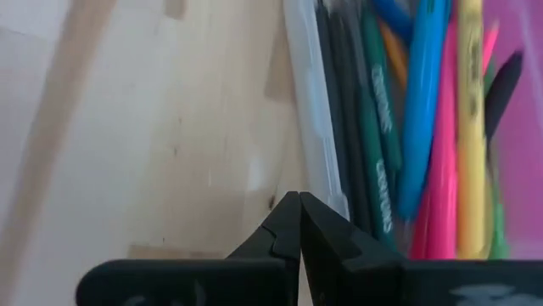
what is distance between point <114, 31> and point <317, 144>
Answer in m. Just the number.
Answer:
0.105
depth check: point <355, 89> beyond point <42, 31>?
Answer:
Yep
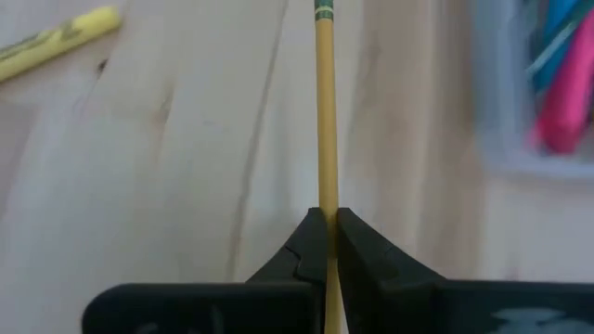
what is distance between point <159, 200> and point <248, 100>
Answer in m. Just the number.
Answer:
0.063
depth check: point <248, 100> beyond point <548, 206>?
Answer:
Nope
